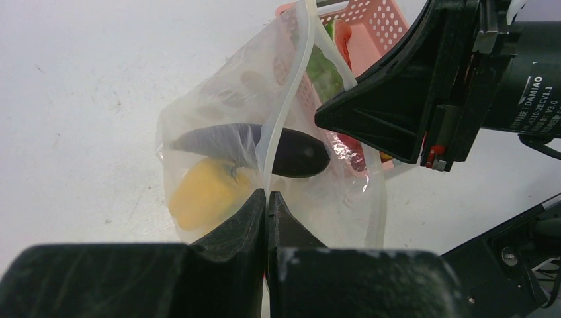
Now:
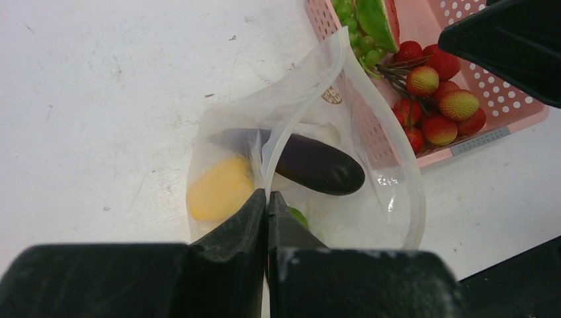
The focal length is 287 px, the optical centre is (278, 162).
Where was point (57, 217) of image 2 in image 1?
[63, 231]
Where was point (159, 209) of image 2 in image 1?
[154, 220]
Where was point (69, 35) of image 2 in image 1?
[74, 74]
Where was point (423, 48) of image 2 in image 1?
hidden
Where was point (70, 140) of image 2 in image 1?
[75, 163]
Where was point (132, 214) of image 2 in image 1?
[131, 225]
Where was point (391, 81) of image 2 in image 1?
hidden
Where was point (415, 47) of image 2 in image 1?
hidden
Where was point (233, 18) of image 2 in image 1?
[215, 58]
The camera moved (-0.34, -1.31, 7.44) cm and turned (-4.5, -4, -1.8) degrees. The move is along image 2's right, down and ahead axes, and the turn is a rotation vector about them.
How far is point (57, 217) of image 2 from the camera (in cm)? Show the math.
Same point in image 1: (63, 231)
Lens distortion: small
Without the rotation = (63, 231) rotated by (4.5, 4, 1.8) degrees = (94, 199)
Disparity in x = 94 - 57 = 37 px
Pixels from centre = 94 - 278 = -184 px
Depth = (focal length * move right - pixels from centre * move ahead) / disparity = (287 * (-0.34) - (-184) * 7.44) / 37 = (-97.58 - (-1368.96)) / 37 = 1271.38 / 37 = 34.4 cm
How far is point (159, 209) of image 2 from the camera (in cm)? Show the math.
Same point in image 1: (154, 220)
Lens distortion: small
Without the rotation = (154, 220) rotated by (4.5, 4, 1.8) degrees = (177, 192)
Disparity in x = 177 - 159 = 18 px
Pixels from centre = 177 - 278 = -101 px
Depth = (focal length * move right - pixels from centre * move ahead) / disparity = (287 * (-0.34) - (-101) * 7.44) / 18 = (-97.58 - (-751.44)) / 18 = 653.86 / 18 = 36.3 cm
